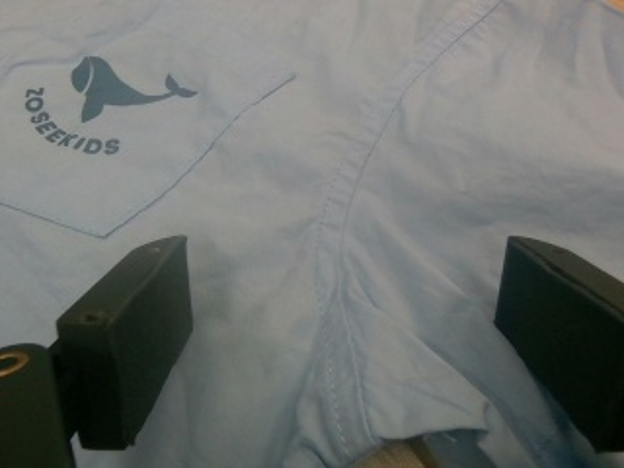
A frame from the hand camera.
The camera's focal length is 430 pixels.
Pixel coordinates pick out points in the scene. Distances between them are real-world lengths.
point-to-point distance the spot at (x=494, y=398)–the spot at (x=523, y=449):
0.01 meters
farther one between the spot at (x=392, y=34) and the spot at (x=494, y=398):
the spot at (x=392, y=34)
the spot at (x=392, y=34) to the spot at (x=504, y=117) straight line:
0.05 meters
the spot at (x=424, y=287) depth (from camera):
0.11 meters
the spot at (x=504, y=117) camera range:
0.14 meters
the spot at (x=435, y=26) depth value:
0.16 meters
camera-to-spot at (x=562, y=420) distance:
0.08 meters
the spot at (x=523, y=449) z-depth:
0.08 meters
